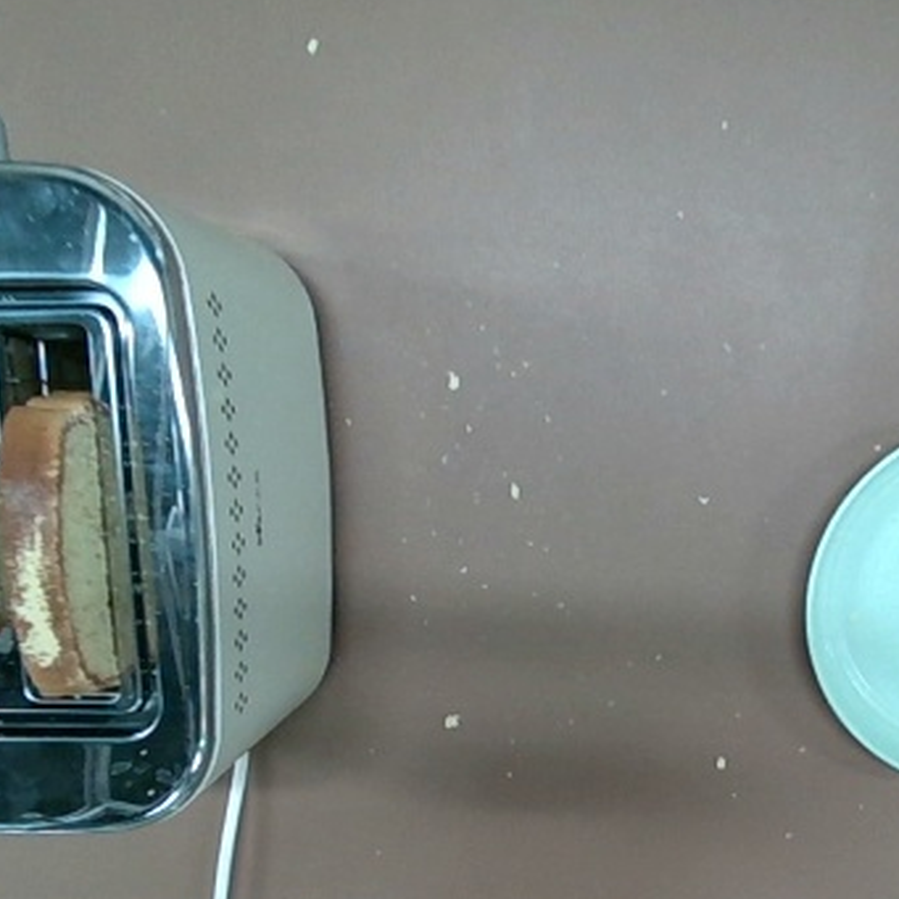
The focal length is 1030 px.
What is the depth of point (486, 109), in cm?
50.9
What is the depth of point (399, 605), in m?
0.56
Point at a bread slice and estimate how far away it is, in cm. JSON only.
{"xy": [54, 518], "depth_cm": 32.5}
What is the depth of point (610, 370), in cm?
53.1
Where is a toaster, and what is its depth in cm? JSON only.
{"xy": [48, 275], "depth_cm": 35.1}
